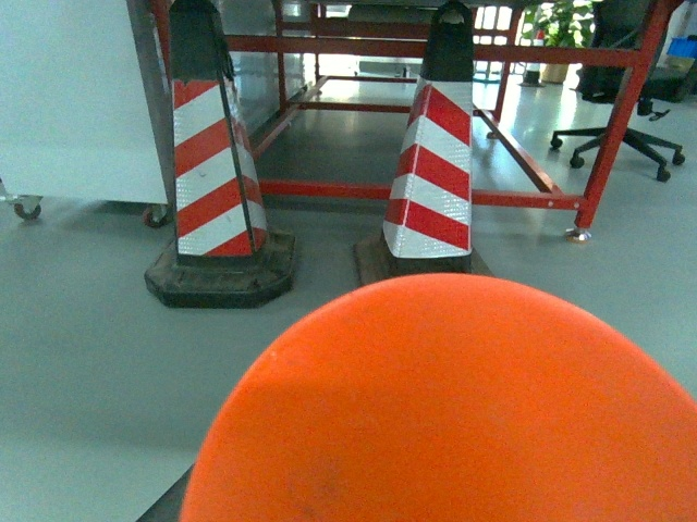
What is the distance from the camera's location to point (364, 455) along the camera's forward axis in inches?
2.82

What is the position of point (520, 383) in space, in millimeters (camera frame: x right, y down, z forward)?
(29, 20, 77)

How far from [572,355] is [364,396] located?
1.55 inches

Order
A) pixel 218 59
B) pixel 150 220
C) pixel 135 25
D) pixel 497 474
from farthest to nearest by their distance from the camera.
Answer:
1. pixel 150 220
2. pixel 135 25
3. pixel 218 59
4. pixel 497 474

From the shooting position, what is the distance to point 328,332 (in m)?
0.089

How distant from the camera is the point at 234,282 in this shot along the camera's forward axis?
1068 millimetres

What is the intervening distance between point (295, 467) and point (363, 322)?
0.030 metres

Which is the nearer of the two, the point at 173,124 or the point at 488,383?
the point at 488,383

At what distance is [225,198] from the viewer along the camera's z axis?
1022 mm

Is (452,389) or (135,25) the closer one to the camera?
(452,389)

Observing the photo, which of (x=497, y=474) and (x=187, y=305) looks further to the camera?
(x=187, y=305)

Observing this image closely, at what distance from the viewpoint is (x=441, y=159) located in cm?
101.9

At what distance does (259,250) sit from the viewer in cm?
112.1

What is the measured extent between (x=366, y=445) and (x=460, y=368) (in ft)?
0.071

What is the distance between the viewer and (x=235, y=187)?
39.89 inches

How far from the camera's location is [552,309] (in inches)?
3.46

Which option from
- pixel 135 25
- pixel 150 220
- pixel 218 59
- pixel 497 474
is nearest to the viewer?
pixel 497 474

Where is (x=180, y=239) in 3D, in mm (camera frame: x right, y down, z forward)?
(-424, -76, 1058)

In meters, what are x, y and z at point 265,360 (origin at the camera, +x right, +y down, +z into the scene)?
(-0.018, 0.018, 0.088)

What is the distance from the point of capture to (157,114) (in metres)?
1.251

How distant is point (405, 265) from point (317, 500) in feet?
3.471

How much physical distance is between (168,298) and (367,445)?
1077 millimetres

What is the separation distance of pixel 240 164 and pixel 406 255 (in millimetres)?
452
